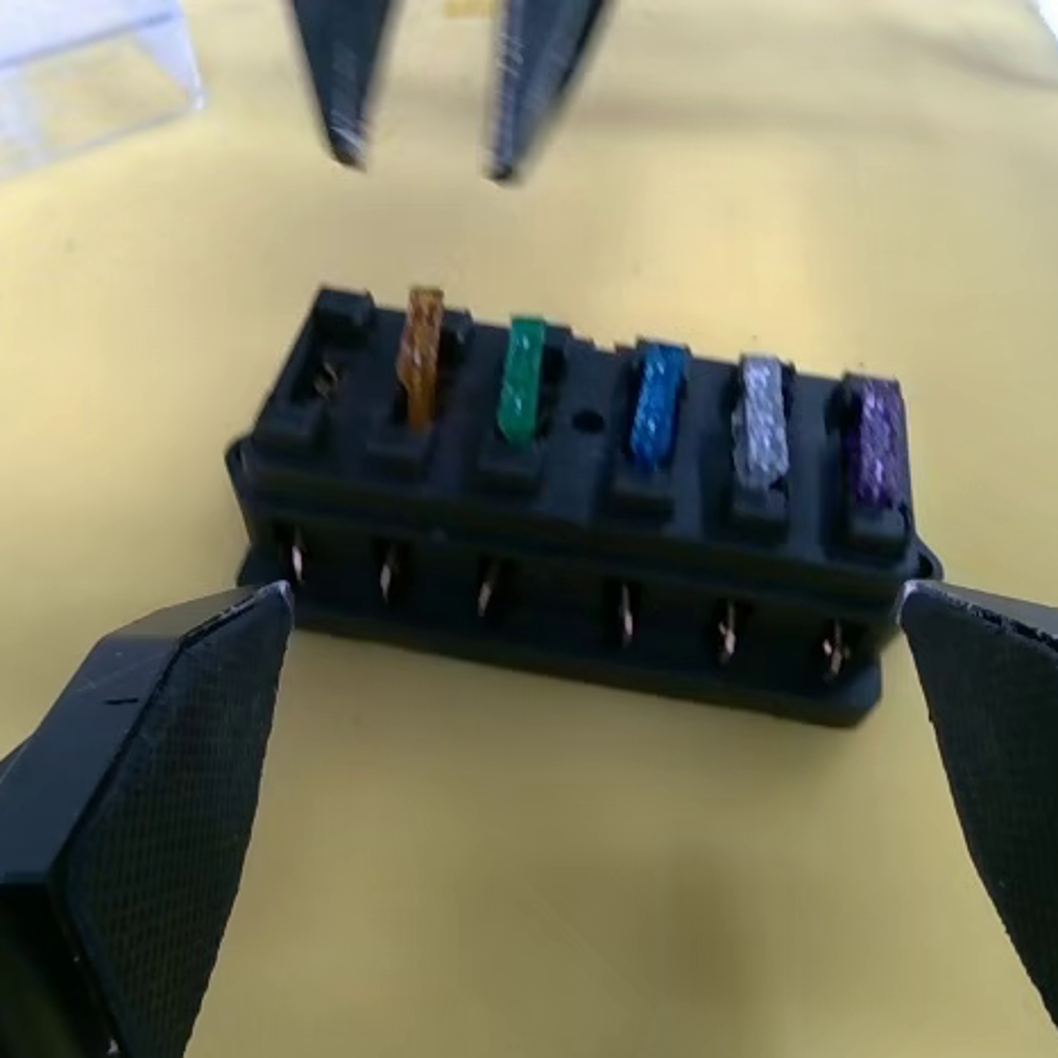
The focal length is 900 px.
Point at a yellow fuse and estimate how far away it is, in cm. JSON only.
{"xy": [424, 311], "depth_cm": 12.9}
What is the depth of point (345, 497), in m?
0.12
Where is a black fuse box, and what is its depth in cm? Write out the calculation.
Position in the image: (544, 556)
Opposite edges: (233, 443), (938, 568)
Size in pixels = sqrt((938 - 233)**2 + (568 - 443)**2) = 716 px
Real size ~ 10.3 cm
Distance from the camera = focal length * real size / size in pixels = 900 * 10.3 / 716 = 12.9 cm
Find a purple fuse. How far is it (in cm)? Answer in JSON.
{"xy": [877, 451], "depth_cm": 11.9}
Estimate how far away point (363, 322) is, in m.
0.13
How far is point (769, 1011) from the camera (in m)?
0.10
